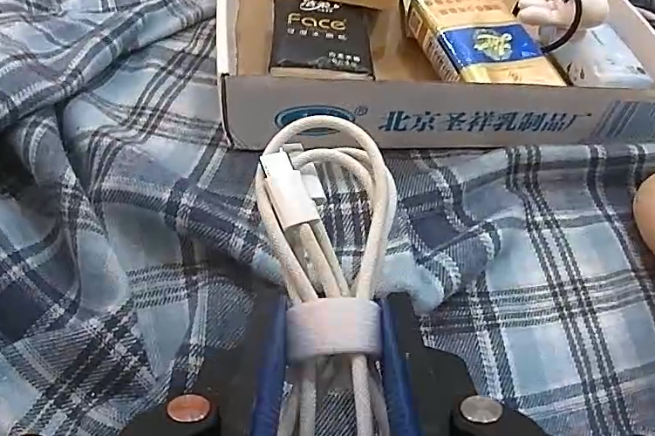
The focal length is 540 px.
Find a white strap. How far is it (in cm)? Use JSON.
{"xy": [325, 328], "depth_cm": 11.2}
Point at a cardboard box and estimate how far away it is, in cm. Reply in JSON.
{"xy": [407, 108], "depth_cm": 21.3}
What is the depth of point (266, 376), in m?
0.088
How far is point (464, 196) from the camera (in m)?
0.213
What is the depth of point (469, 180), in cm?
21.4
